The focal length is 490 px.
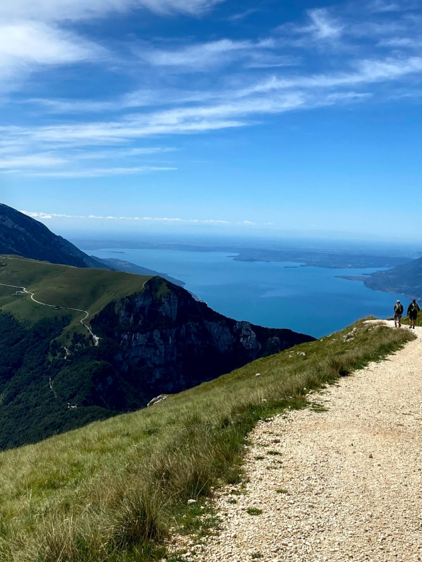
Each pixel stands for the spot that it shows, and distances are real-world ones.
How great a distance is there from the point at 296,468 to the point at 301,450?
1.35m

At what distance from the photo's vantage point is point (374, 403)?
18.8 meters

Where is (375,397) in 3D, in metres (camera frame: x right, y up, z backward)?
(6.61, -4.57, -19.61)

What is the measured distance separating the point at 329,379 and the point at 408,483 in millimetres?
10501

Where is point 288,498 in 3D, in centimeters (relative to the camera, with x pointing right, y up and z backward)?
(186, -484, -1179)

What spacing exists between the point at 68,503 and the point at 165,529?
381 centimetres

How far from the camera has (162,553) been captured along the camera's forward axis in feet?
32.5

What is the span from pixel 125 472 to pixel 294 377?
10850 millimetres

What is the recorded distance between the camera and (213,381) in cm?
5108

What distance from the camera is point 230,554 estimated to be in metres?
9.72

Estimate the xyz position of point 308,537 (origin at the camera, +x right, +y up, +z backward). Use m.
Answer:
(1.97, -4.85, -10.05)

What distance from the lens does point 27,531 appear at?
12.0 metres

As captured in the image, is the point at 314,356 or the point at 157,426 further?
the point at 314,356

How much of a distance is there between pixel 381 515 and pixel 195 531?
3855 mm

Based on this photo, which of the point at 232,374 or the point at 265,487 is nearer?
the point at 265,487

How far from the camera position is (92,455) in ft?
64.2

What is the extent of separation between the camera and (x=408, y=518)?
34.7 ft

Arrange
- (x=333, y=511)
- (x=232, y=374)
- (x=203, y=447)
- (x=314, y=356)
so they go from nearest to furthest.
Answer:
(x=333, y=511)
(x=203, y=447)
(x=314, y=356)
(x=232, y=374)

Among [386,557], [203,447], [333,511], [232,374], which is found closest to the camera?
[386,557]

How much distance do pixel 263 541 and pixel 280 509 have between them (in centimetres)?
130

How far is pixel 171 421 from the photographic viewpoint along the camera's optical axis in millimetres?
22569

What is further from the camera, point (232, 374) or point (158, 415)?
point (232, 374)

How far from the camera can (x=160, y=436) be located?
19.4m
